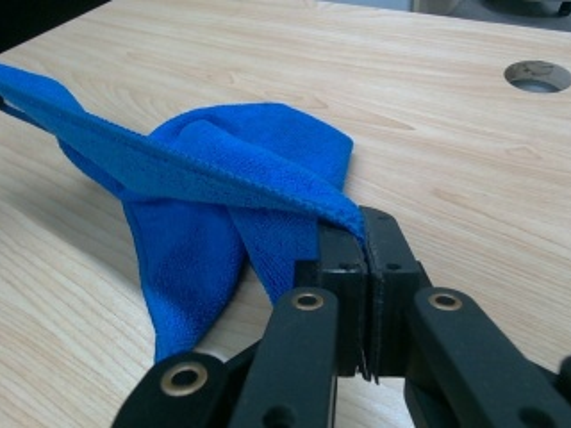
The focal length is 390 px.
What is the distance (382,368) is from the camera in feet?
0.26

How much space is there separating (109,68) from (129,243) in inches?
10.00

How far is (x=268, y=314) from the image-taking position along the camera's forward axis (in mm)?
195

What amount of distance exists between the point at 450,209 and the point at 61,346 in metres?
0.22

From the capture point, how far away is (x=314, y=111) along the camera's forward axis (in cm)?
30.6

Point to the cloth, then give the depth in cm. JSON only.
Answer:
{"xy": [207, 179], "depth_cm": 13.9}

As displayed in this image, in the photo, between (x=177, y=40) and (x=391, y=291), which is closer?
(x=391, y=291)

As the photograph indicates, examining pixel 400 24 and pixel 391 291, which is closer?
pixel 391 291

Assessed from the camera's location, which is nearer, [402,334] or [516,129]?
[402,334]

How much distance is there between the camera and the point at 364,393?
0.16 m

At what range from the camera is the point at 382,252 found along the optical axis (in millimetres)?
84

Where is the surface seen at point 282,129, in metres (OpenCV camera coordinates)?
(-0.001, -0.055, 0.251)

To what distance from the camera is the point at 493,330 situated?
5.9 cm

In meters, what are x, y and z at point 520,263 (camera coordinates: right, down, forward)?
(0.121, 0.025, 0.188)

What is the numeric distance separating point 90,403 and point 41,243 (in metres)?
0.12

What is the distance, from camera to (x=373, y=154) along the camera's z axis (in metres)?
0.26

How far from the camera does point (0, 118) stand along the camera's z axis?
37.6cm

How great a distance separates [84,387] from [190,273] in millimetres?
69
